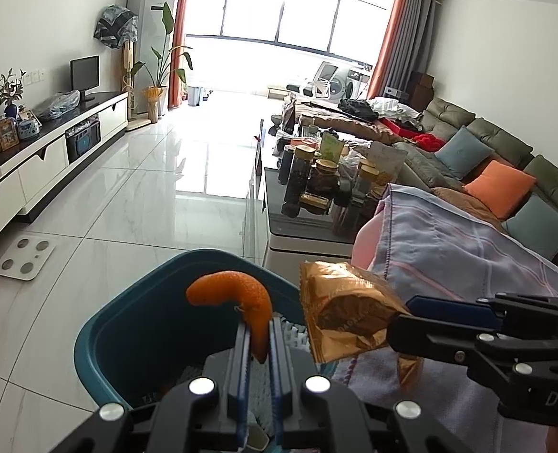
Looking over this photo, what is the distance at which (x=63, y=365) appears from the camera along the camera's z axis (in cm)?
68.0

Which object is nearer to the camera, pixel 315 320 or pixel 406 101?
pixel 315 320

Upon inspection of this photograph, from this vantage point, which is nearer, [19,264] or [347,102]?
[19,264]

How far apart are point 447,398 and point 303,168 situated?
0.975 metres

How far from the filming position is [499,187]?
1.494m

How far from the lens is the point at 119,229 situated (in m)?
1.315

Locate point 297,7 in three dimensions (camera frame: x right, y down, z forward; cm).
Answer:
(35.5, -351.1, 371.1)

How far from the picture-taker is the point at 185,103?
3501mm

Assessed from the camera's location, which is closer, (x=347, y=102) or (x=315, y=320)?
(x=315, y=320)

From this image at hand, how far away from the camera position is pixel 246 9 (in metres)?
3.706

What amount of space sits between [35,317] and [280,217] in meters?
0.991

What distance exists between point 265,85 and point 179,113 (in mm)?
1741

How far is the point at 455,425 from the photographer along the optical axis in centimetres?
12.6

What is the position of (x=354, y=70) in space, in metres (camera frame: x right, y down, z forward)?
(1.189, -2.451, 4.031)

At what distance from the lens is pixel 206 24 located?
3.791m

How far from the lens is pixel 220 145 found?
2459 millimetres

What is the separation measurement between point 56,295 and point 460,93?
3.648 meters

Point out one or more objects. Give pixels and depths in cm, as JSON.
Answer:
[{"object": "scale", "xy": [24, 258], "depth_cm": 98.6}, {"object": "sofa", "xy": [489, 161], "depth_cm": 172.1}, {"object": "teal trash bin", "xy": [127, 319], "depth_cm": 23.6}, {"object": "wrapper", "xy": [344, 309], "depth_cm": 14.3}, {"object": "curled orange peel", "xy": [234, 294], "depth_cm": 12.9}, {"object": "white TV cabinet", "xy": [22, 175], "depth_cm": 105.8}]
